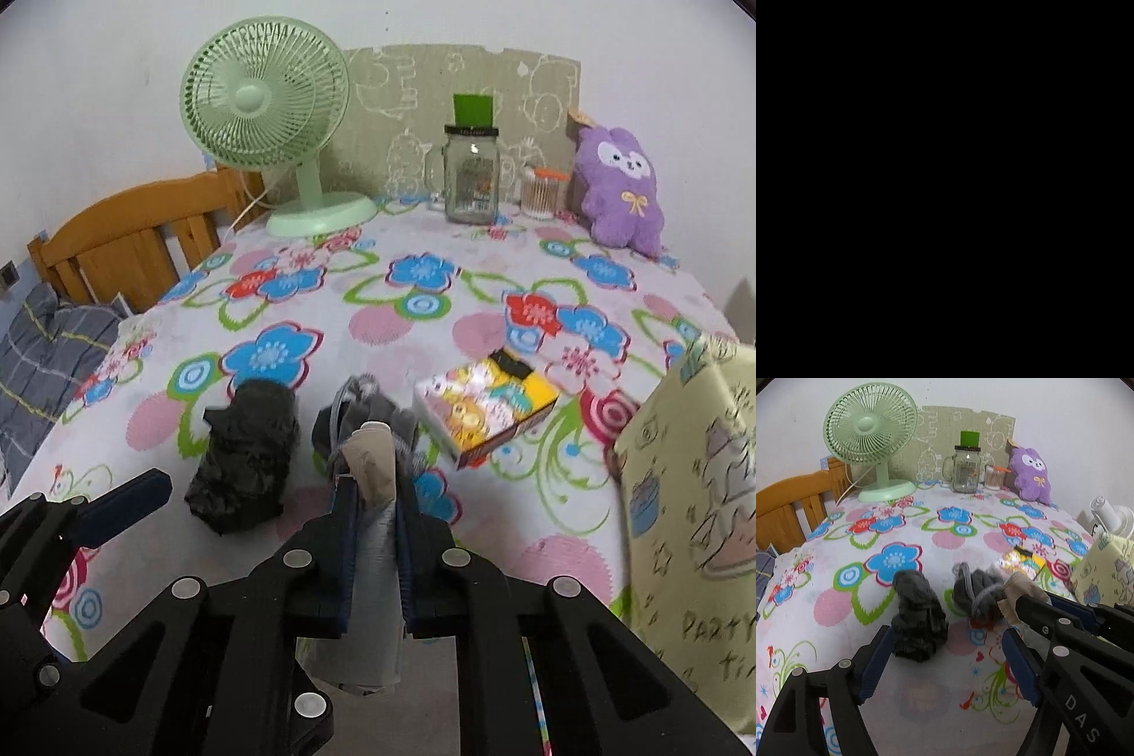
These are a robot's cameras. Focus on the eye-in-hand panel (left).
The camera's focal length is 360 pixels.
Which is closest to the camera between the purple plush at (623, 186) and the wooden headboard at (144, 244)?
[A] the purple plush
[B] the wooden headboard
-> A
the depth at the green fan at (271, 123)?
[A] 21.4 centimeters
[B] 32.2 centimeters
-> B
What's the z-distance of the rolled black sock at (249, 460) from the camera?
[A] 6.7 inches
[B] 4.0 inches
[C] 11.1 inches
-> A
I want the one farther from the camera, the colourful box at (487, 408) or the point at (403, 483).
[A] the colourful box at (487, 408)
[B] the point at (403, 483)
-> A
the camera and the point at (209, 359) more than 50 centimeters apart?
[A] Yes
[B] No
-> B
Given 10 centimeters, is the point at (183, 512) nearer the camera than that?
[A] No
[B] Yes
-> A
